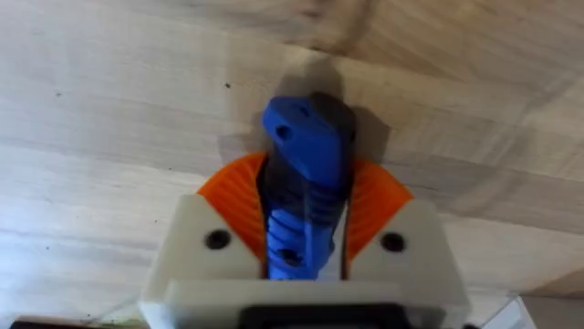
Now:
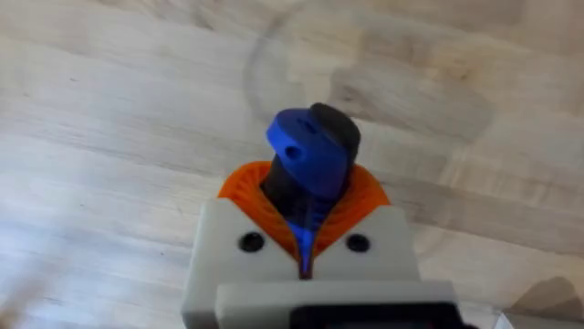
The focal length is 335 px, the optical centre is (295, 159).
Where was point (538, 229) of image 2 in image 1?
out of view
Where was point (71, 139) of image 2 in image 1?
out of view
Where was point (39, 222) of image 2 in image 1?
out of view
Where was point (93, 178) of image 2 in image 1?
out of view
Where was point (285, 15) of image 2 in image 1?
out of view
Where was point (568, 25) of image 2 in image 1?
out of view
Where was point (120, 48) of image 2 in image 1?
out of view
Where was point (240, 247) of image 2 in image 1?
on the gripper
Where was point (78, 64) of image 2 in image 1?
out of view
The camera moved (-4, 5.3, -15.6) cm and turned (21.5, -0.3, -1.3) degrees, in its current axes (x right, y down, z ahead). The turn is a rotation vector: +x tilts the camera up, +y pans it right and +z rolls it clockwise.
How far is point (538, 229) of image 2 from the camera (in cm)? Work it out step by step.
In image 1: out of view, so can't triangulate
Estimated depth: about 36.2 cm
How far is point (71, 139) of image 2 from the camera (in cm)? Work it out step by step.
In image 1: out of view, so can't triangulate
Estimated depth: about 33.4 cm
